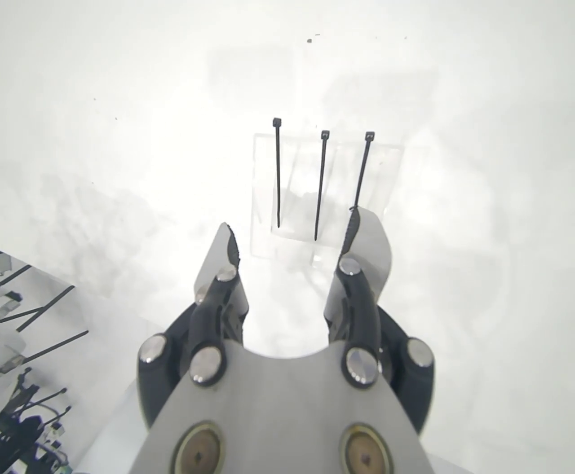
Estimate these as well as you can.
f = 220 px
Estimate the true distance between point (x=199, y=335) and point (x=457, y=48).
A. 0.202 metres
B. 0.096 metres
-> A. 0.202 metres
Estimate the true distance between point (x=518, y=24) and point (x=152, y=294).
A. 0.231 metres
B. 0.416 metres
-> B. 0.416 metres
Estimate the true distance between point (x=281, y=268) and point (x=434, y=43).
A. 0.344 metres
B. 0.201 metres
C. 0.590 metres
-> B. 0.201 metres
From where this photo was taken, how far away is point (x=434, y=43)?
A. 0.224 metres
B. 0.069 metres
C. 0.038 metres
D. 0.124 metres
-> D. 0.124 metres
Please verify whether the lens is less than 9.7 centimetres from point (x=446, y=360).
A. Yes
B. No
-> B. No
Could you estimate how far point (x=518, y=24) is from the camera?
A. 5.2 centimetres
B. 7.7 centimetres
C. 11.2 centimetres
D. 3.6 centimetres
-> C. 11.2 centimetres
